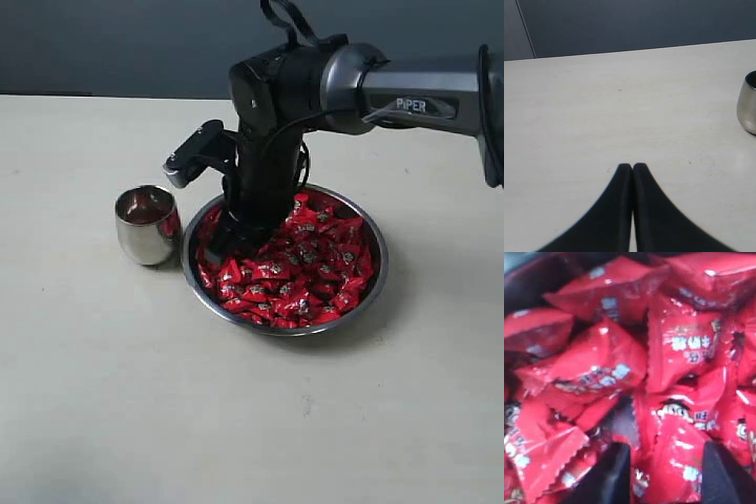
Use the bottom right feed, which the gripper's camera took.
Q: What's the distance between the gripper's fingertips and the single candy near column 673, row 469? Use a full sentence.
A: The gap from the gripper tips to the single candy near column 673, row 469 is around 0.5 cm.
